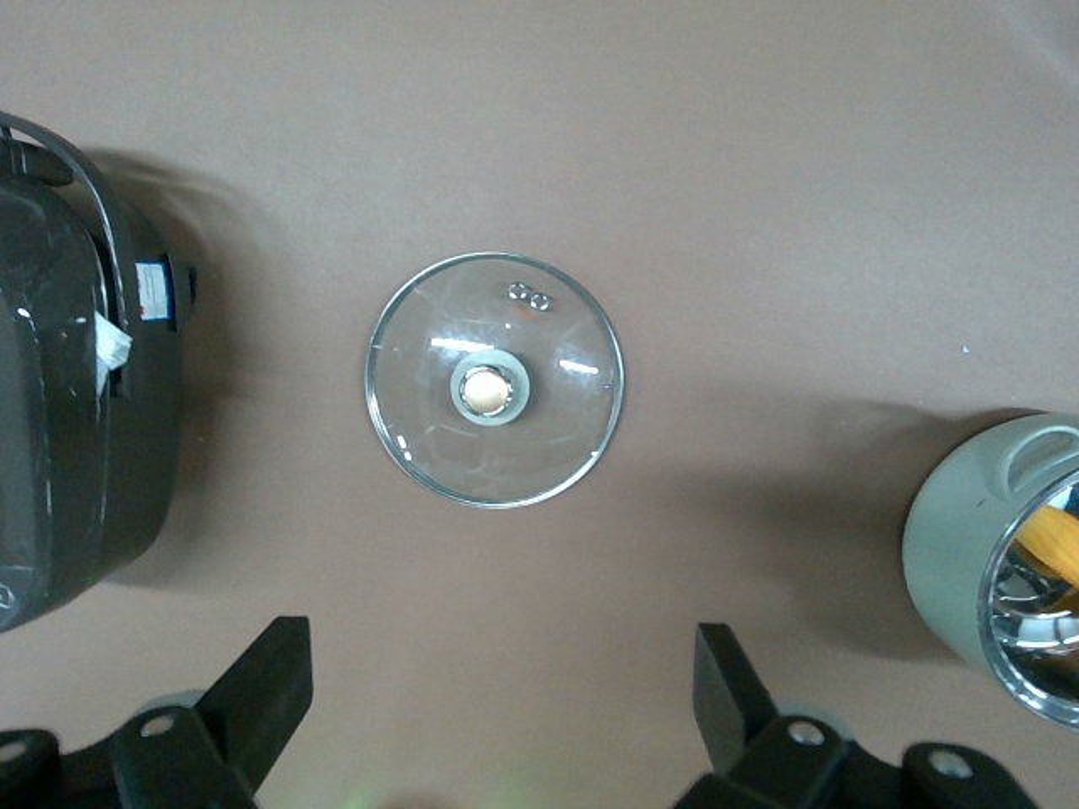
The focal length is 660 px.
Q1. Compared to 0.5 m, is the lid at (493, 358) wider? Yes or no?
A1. no

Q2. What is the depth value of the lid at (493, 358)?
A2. 23.0 in from the camera.

